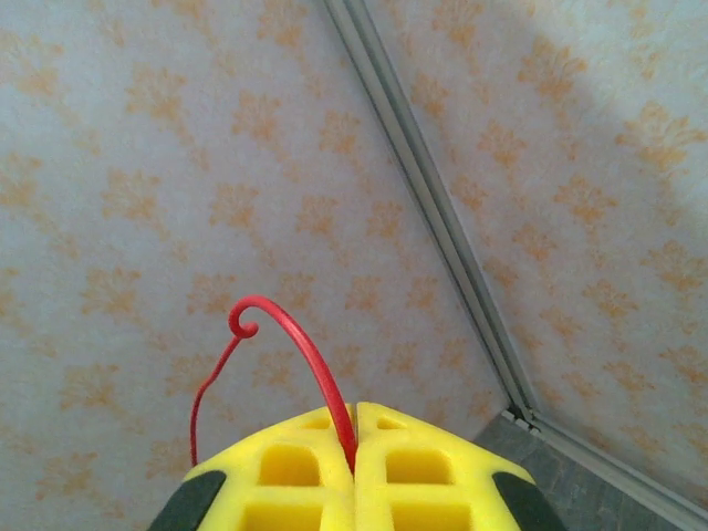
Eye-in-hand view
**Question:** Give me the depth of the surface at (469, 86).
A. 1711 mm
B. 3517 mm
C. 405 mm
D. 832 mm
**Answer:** C

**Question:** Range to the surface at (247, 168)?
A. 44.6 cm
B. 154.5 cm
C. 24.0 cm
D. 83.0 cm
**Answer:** A

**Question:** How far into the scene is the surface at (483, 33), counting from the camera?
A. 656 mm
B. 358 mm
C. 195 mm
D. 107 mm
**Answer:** B

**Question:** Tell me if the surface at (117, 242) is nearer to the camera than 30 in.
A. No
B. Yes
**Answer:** B

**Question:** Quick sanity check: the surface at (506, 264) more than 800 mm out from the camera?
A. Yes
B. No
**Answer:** B

